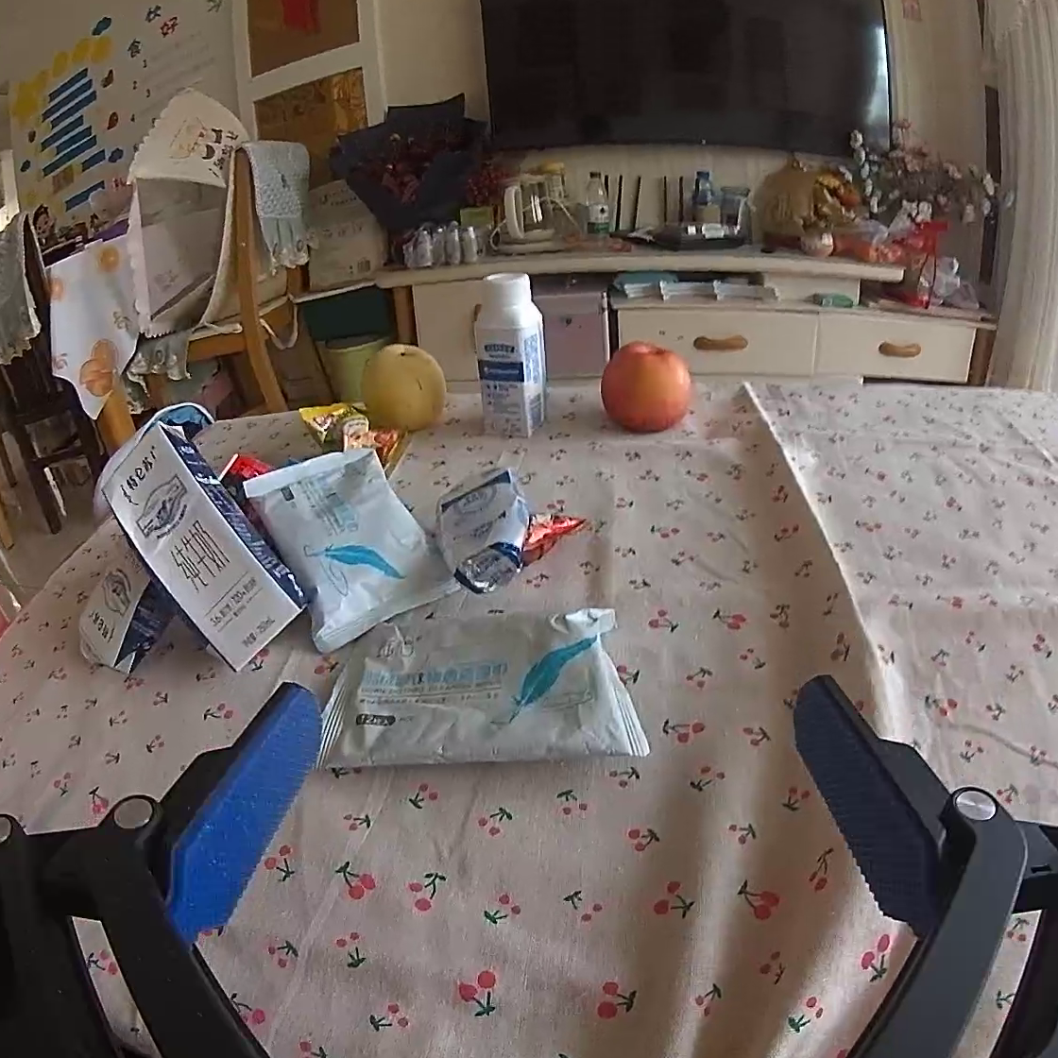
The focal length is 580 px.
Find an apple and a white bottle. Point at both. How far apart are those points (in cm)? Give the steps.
Apple: at (646, 387), depth ≈ 46.0 cm
White bottle: at (509, 357), depth ≈ 45.6 cm
Offset in the image plane ≈ 11.3 cm
Depth offset = 46.0 - 45.6 = 0.4 cm
Total distance = √(offset in the image plane² + depth offset²) = √(11.3² + 0.4²) = 11.3 cm
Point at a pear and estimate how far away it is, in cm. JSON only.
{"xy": [403, 385], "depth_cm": 49.1}
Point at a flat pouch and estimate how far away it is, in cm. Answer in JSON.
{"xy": [488, 688], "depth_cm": 25.1}
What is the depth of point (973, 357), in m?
1.402
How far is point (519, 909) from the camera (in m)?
0.176
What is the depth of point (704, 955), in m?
0.153
